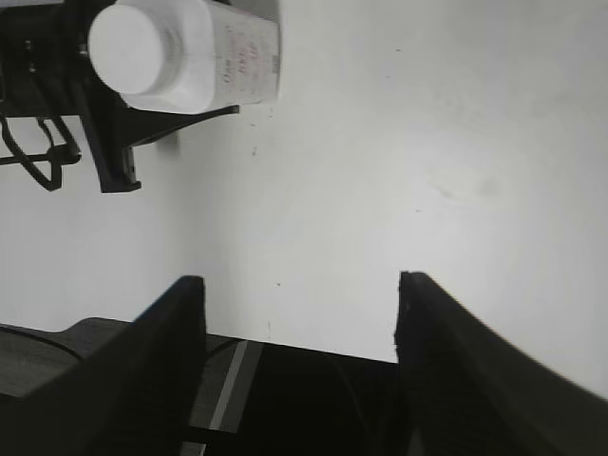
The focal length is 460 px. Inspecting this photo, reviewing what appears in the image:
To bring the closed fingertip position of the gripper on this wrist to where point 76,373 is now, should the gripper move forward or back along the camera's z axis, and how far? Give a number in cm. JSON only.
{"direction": "back", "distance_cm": 4.4}

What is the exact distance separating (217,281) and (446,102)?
222 mm

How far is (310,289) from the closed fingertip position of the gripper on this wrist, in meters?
0.233

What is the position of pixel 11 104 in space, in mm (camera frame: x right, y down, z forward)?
(-167, -60, 266)

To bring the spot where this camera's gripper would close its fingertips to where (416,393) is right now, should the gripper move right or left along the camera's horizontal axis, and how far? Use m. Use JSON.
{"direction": "right", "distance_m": 0.026}

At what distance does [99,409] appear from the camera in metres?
0.066

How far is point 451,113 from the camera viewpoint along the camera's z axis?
281mm

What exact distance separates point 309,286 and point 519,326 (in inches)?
5.70

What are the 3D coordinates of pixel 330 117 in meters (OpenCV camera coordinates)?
(0.016, -0.062, 0.308)

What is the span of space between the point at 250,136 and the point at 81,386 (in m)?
0.271

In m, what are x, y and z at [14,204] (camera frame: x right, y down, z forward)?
(-0.267, -0.005, 0.431)

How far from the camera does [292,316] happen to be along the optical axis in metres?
0.365

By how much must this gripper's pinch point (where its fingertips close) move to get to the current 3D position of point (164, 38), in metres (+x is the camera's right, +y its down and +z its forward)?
(-0.058, -0.097, 0.075)

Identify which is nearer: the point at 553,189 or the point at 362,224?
the point at 553,189

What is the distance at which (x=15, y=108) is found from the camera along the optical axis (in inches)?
10.58

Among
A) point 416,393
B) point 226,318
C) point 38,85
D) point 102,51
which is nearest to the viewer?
point 416,393

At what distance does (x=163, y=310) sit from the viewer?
0.318ft

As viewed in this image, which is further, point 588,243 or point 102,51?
point 588,243

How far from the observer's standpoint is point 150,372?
8.3cm

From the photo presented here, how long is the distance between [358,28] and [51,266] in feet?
1.149

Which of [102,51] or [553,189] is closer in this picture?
[102,51]

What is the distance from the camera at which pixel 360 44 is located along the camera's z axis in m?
0.288

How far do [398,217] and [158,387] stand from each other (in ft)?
0.797

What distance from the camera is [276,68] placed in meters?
0.300

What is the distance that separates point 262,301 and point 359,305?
0.079 m

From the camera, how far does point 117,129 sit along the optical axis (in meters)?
0.281

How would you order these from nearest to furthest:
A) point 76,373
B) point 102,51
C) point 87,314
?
1. point 76,373
2. point 102,51
3. point 87,314
